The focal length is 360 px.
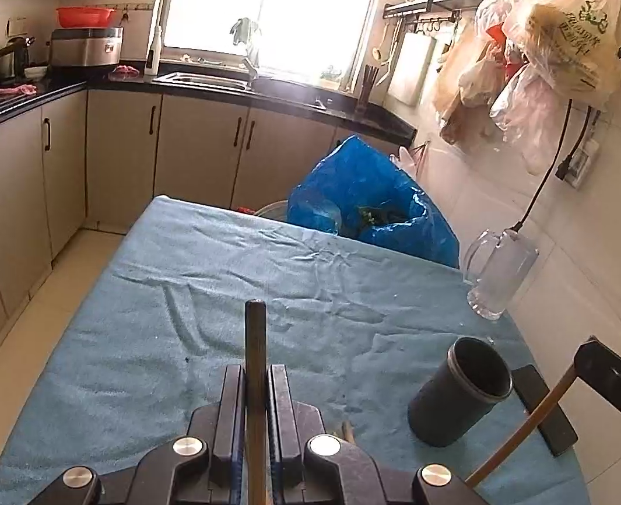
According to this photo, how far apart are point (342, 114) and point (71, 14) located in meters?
1.46

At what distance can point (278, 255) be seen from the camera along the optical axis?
0.56 meters

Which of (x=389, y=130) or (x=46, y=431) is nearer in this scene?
(x=46, y=431)

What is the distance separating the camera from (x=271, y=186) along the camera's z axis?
62.30 inches

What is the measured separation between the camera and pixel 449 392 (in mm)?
314

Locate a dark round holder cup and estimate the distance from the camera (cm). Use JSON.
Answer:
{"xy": [463, 395], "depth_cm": 30.1}

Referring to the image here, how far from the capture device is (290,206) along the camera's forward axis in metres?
0.80

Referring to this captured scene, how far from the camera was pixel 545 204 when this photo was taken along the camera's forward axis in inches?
28.24

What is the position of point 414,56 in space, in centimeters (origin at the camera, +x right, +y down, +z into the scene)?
(52.2, -93.3, 147.9)

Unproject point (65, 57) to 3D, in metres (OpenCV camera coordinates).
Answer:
(-0.997, -0.878, 1.099)

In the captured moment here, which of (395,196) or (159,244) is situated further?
(395,196)

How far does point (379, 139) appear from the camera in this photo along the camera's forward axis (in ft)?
4.95

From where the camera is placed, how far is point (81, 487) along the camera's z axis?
0.171 ft

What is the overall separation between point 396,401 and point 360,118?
1433 millimetres

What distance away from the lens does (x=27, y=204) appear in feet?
3.23

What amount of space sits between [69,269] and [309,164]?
1.17 metres

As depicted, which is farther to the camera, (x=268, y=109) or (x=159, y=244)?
(x=268, y=109)

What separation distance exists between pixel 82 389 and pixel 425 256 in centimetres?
70.8
